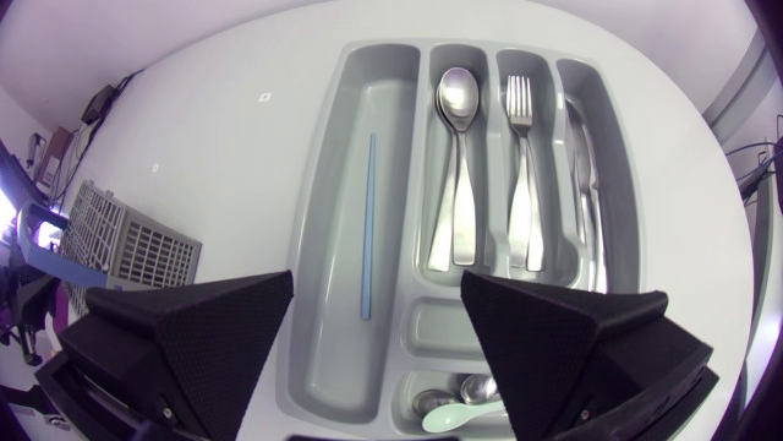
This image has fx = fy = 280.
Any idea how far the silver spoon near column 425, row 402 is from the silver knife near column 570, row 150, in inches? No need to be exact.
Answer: 10 inches
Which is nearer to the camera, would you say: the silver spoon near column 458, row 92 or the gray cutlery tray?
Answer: The gray cutlery tray
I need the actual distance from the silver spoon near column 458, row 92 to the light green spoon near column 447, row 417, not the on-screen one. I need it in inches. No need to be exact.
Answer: 11 inches
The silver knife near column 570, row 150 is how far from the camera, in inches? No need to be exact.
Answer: 9 inches
